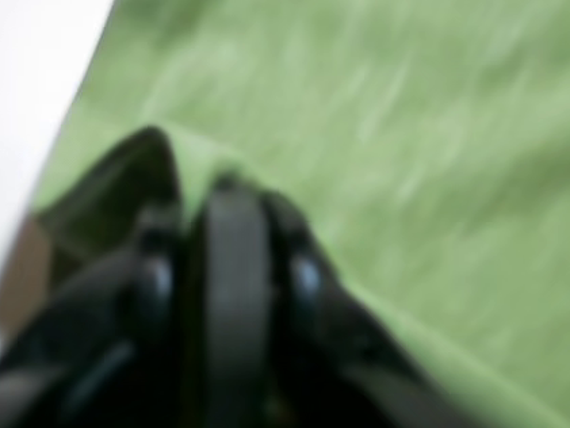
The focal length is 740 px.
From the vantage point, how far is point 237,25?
0.634 ft

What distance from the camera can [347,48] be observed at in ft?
0.664

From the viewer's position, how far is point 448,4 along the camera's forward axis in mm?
216

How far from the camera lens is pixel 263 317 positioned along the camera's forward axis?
0.328ft

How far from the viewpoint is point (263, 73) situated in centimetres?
19.2

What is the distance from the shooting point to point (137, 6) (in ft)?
0.613

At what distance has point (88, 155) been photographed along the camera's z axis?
173mm
